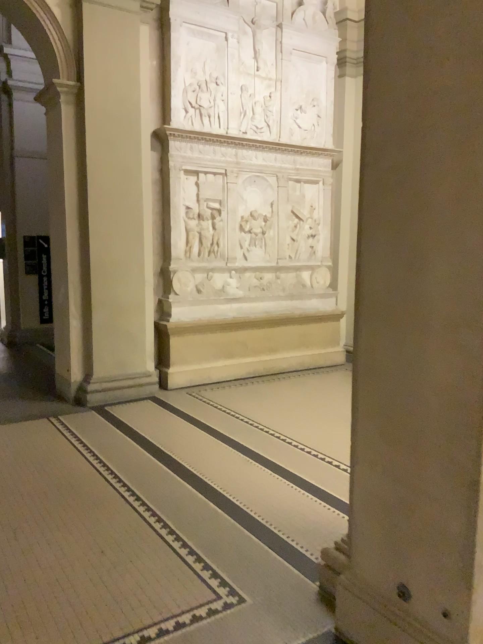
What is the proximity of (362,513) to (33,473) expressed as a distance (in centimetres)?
253

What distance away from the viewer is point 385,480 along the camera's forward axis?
202 cm

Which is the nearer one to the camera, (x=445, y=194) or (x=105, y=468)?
(x=445, y=194)

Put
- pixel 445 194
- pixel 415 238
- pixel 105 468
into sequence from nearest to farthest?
pixel 445 194 < pixel 415 238 < pixel 105 468

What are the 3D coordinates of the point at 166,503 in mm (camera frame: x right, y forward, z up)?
(-459, 3314, -1161)

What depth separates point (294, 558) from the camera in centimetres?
273

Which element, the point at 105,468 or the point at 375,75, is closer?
the point at 375,75

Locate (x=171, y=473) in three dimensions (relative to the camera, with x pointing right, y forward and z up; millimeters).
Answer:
(-486, 3762, -1106)

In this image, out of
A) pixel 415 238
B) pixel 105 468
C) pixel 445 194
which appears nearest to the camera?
pixel 445 194

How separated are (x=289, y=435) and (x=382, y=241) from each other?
9.49 ft

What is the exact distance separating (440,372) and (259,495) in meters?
1.98

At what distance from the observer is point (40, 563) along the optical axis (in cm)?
267

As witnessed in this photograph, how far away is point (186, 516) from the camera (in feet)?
10.4

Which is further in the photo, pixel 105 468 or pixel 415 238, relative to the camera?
pixel 105 468

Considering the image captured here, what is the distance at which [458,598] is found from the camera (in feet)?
5.87

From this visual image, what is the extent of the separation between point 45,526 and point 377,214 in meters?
2.47

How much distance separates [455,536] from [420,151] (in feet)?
4.22

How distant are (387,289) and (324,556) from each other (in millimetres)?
1315

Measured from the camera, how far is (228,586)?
2512 mm

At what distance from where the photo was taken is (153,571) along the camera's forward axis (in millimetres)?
2621

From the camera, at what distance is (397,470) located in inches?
77.4

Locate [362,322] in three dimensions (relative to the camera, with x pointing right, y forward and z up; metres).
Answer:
(0.47, 2.07, -0.03)

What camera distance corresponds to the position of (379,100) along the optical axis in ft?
6.37
